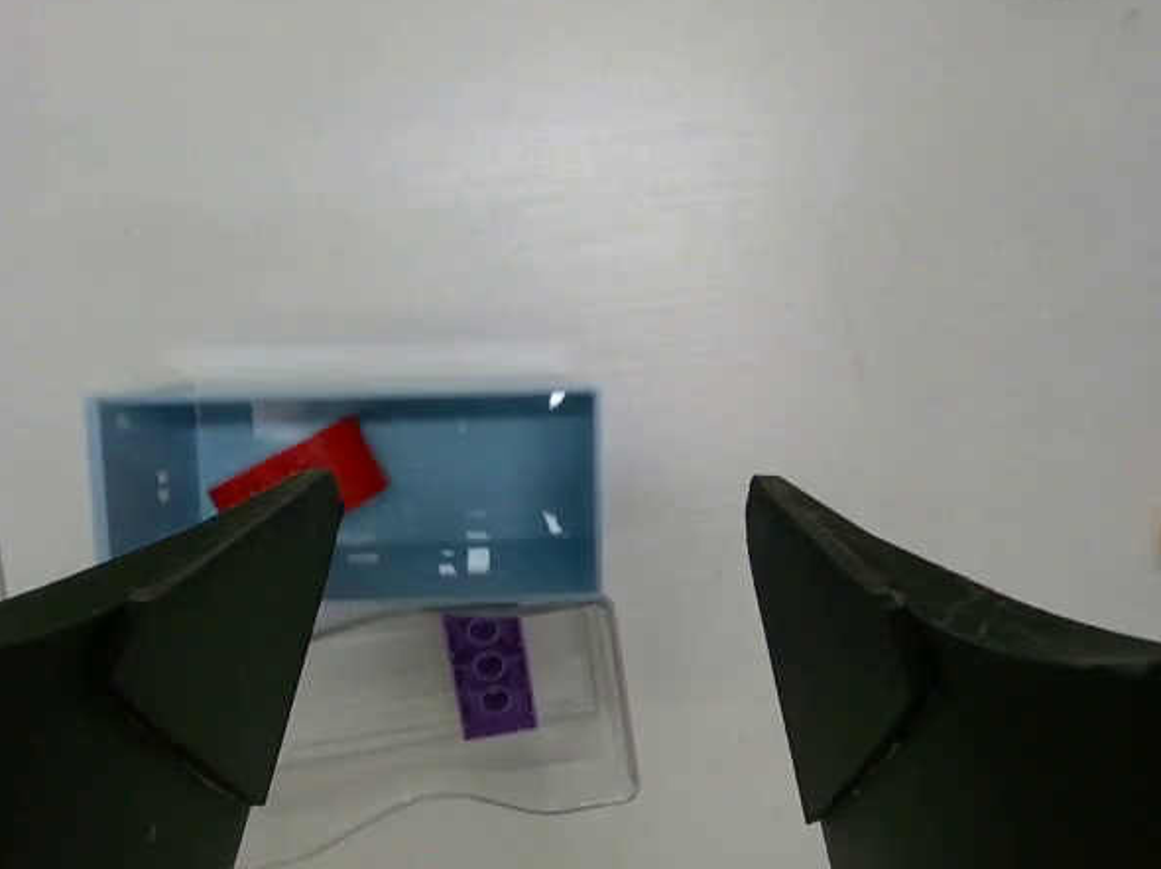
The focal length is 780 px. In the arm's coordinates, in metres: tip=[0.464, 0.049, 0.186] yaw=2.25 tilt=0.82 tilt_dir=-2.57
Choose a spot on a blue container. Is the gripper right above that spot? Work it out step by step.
Blue container: pixel (483, 466)
Where the gripper would land: (510, 414)
Error right in the image ≈ -0.012 m
Error up in the image ≈ -0.023 m
Image right, in the arm's axes = (cos(yaw), sin(yaw)) = (cos(2.25), sin(2.25)) = (-0.628, 0.778)
Image up, in the arm's axes = (-sin(yaw), cos(yaw)) = (-0.778, -0.628)
Move = error right * image right + error up * image up = -0.012 * (-0.628, 0.778) + (-0.023) * (-0.778, -0.628) = (0.025, 0.005) m
Goal = tip + move = (0.464, 0.049) + (0.025, 0.005) = (0.489, 0.054) m
Distance to move = sqrt(0.025^2 + 0.005^2) = 0.025 m
Lined up (within 0.02 m)? 0.025 >= 0.02, so no
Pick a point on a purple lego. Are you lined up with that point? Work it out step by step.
Purple lego: pixel (488, 671)
Where the gripper would land: (510, 414)
Error right in the image ≈ -0.010 m
Error up in the image ≈ -0.103 m
Image right, in the arm's axes = (cos(yaw), sin(yaw)) = (cos(2.25), sin(2.25)) = (-0.628, 0.778)
Image up, in the arm's axes = (-sin(yaw), cos(yaw)) = (-0.778, -0.628)
Move = error right * image right + error up * image up = -0.010 * (-0.628, 0.778) + (-0.103) * (-0.778, -0.628) = (0.086, 0.057) m
Goal = tip + move = (0.464, 0.049) + (0.086, 0.057) = (0.550, 0.106) m
Distance to move = sqrt(0.086^2 + 0.057^2) = 0.103 m
Lined up (within 0.02 m)? 0.103 >= 0.02, so no
